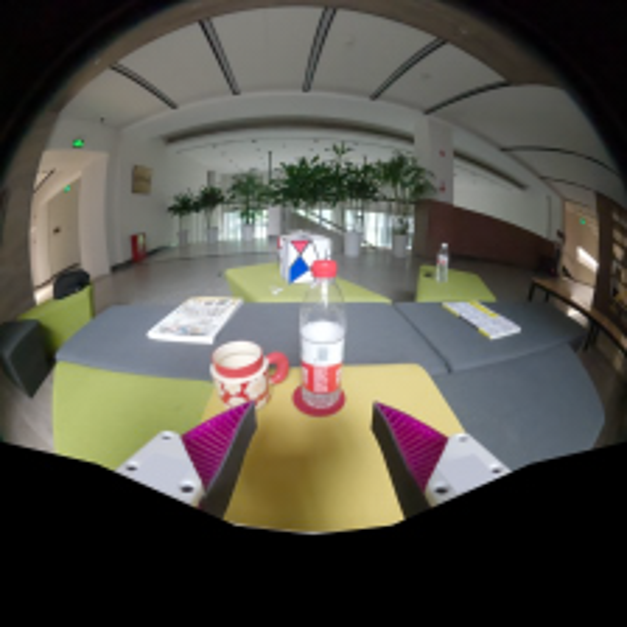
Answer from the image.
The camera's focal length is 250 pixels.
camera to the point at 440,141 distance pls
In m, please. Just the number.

3.40

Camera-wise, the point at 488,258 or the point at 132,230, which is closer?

point at 132,230

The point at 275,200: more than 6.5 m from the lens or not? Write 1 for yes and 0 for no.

0

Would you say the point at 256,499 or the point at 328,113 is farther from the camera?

point at 328,113

